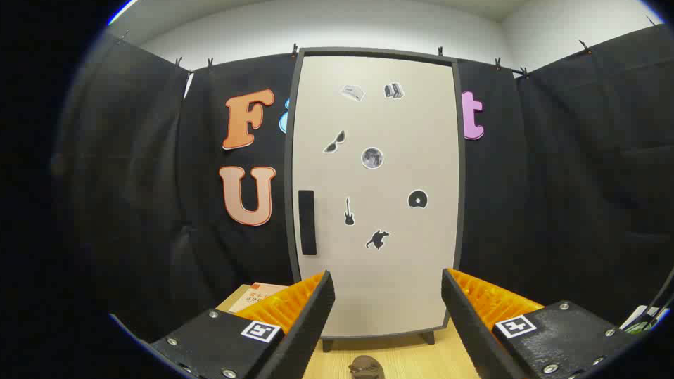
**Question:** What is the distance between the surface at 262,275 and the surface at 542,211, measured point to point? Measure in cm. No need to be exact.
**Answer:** 166 cm

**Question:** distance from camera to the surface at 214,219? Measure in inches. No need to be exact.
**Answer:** 43 in

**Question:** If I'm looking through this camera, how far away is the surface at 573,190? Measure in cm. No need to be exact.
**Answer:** 75 cm

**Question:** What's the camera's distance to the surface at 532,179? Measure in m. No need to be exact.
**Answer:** 1.07 m

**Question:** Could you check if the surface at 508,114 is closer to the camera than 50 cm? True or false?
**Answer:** false

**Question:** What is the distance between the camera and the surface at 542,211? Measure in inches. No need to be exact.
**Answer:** 39 in

